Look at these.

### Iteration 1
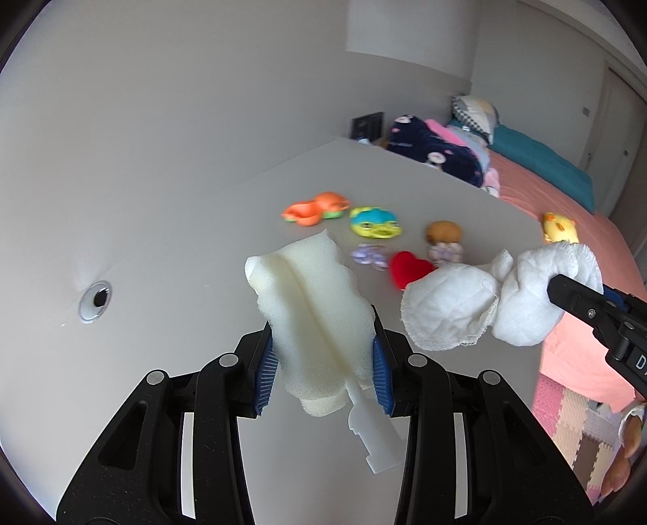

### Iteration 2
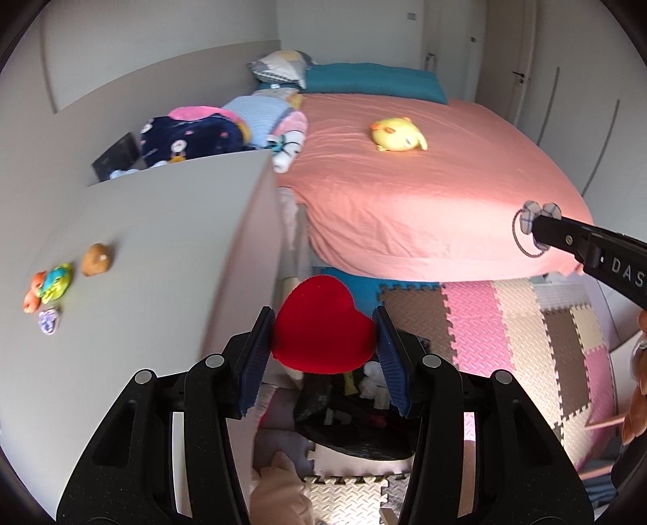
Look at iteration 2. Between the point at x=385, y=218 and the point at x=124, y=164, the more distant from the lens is the point at x=385, y=218.
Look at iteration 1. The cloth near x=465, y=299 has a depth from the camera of 5.4 in.
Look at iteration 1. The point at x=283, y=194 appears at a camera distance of 14.2 in.
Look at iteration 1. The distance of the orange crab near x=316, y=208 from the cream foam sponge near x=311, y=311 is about 8.7 in.
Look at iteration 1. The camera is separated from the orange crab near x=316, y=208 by 11.9 in.
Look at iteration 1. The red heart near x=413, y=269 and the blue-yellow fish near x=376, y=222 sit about 2.8 in from each other.
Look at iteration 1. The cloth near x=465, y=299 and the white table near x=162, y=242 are 13.5 in apart.
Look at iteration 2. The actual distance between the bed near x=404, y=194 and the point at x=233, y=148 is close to 20.4 in.
